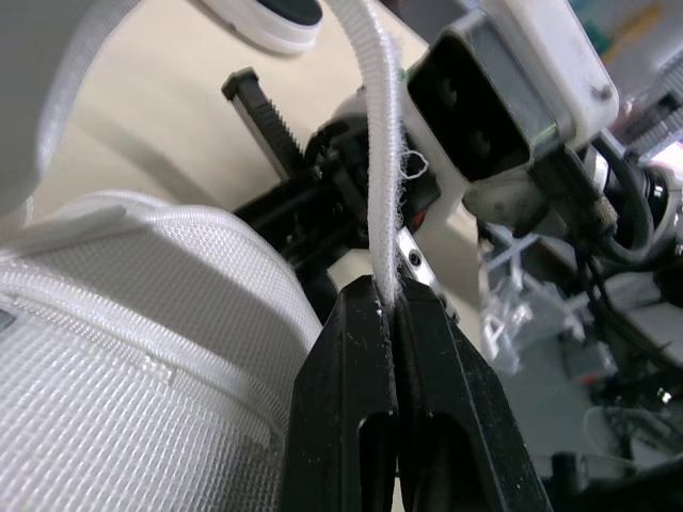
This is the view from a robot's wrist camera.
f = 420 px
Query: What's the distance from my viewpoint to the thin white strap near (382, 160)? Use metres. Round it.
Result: Roughly 0.08 m
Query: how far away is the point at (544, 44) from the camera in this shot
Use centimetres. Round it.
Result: Roughly 11 cm
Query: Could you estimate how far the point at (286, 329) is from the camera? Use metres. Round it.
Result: Roughly 0.10 m
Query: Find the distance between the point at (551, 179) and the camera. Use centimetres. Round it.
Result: Roughly 13 cm
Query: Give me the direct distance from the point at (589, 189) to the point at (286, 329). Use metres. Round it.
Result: Roughly 0.09 m
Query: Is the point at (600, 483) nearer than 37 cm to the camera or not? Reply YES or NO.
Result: NO
